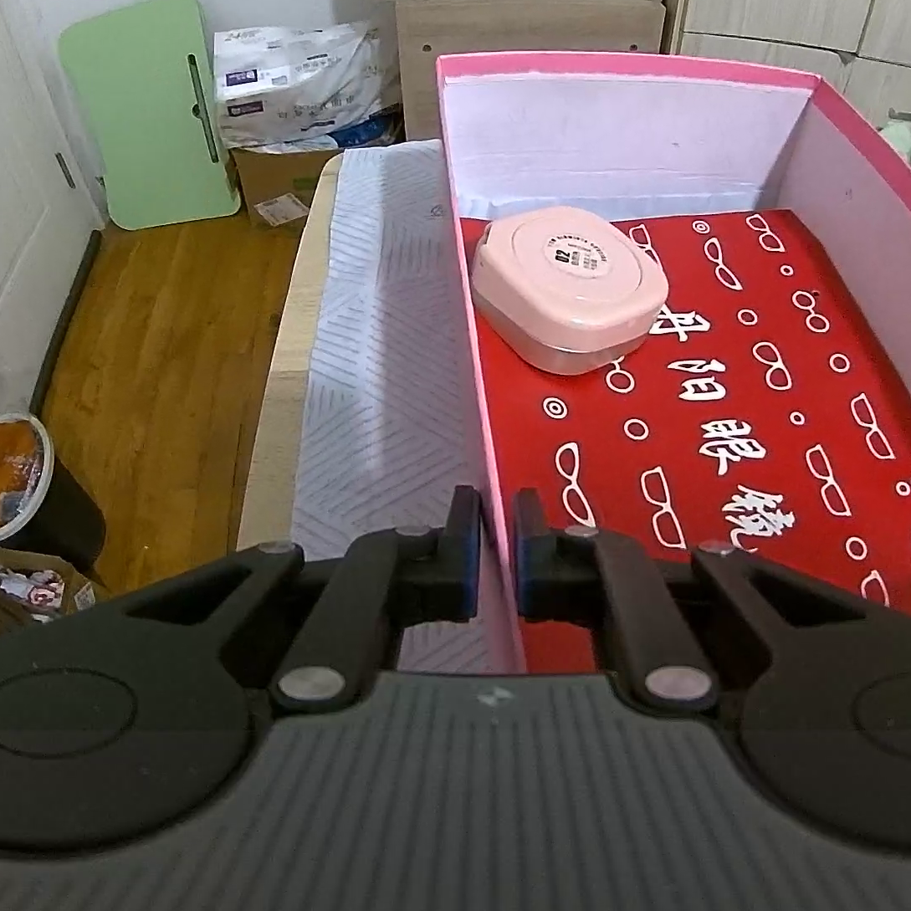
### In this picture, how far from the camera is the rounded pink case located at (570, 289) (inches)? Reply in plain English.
The camera sees the rounded pink case located at (570, 289) at a depth of 9.6 in.

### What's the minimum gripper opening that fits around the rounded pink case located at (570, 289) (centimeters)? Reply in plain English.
Side to side, the width of the rounded pink case located at (570, 289) is about 8.0 cm.

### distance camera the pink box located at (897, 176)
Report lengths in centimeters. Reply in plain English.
From the lens, the pink box located at (897, 176) is about 23.9 cm away.

